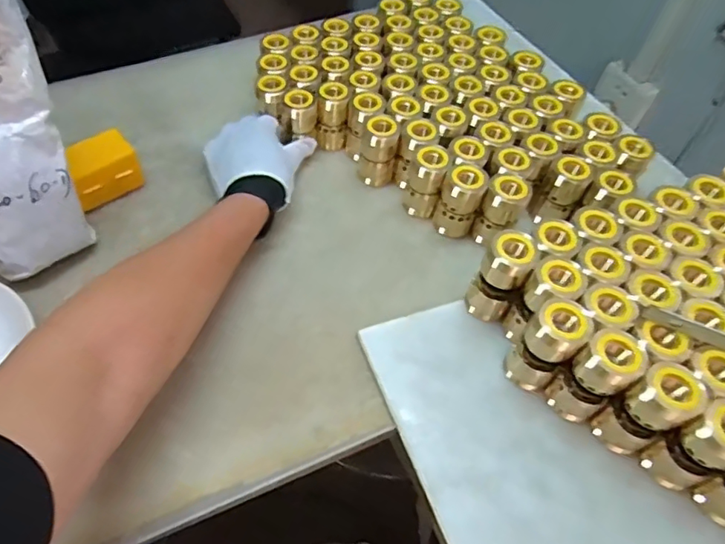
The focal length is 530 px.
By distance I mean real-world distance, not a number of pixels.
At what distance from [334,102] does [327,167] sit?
74mm

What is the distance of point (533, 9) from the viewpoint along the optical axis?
1190 mm

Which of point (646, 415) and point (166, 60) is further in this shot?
point (166, 60)

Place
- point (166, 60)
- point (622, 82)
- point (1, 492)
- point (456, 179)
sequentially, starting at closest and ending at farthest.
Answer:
1. point (1, 492)
2. point (456, 179)
3. point (166, 60)
4. point (622, 82)

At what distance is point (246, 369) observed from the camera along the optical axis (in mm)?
467

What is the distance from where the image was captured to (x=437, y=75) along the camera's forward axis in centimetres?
63.9

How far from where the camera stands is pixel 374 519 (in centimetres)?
110.2

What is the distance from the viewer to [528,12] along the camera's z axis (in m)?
1.20

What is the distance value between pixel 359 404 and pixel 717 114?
2.147ft

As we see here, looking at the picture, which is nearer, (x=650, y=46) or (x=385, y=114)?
(x=385, y=114)

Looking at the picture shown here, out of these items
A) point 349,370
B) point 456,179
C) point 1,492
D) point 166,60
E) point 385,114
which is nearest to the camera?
point 1,492

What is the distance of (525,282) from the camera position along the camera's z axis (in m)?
0.46

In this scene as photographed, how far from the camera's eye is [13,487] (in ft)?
0.74

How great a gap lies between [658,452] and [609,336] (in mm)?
109

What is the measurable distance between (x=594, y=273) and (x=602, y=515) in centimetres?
18.9

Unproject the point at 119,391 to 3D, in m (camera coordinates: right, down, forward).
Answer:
(-0.150, 0.074, 0.314)

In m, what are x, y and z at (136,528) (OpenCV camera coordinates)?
(-0.173, 0.196, 0.390)

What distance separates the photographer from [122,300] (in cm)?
33.5

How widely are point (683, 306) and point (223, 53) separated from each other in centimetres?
64.2

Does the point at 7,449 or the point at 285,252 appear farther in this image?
the point at 285,252

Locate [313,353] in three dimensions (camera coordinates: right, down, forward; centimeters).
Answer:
(-4.6, 7.5, 48.8)

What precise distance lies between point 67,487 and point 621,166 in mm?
590

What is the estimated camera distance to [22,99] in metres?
0.42
